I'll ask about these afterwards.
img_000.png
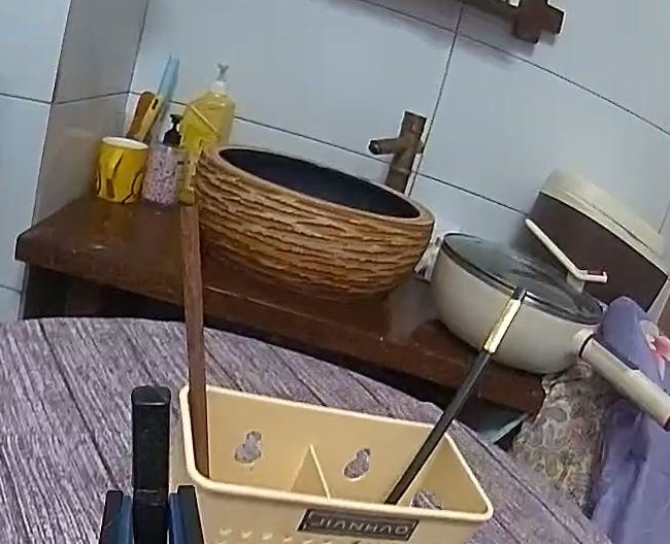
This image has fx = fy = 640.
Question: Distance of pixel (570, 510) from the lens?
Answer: Approx. 59.6 cm

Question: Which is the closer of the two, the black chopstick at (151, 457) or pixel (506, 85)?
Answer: The black chopstick at (151, 457)

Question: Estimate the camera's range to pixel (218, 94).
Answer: Approx. 112.6 cm

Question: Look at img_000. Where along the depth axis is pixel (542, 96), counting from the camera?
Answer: Approx. 121.2 cm

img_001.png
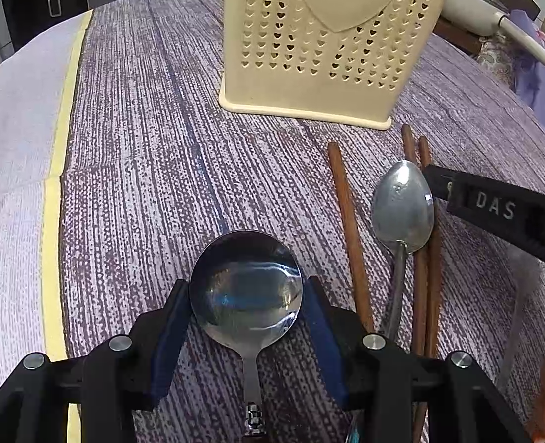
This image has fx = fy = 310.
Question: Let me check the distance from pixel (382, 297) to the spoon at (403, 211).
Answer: Approx. 4.5 cm

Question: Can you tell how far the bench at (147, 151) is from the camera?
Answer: Approx. 16.7 cm

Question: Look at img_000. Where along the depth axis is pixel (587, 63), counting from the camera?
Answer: Approx. 119.3 cm

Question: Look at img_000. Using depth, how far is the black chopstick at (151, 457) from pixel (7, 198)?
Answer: Approx. 85.0 cm

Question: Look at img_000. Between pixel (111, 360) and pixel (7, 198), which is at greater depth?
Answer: Pixel (7, 198)

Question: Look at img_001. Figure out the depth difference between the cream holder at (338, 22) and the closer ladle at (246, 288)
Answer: Approx. 3.3 cm

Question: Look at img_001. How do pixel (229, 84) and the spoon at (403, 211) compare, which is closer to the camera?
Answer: The spoon at (403, 211)

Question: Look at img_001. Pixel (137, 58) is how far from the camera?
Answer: Approx. 22.7 cm

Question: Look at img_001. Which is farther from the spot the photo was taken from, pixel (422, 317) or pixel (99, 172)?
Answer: Pixel (99, 172)

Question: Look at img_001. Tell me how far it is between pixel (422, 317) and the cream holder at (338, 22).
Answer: Approx. 16.2 cm

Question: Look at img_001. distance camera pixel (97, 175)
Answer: Approx. 15.1 cm

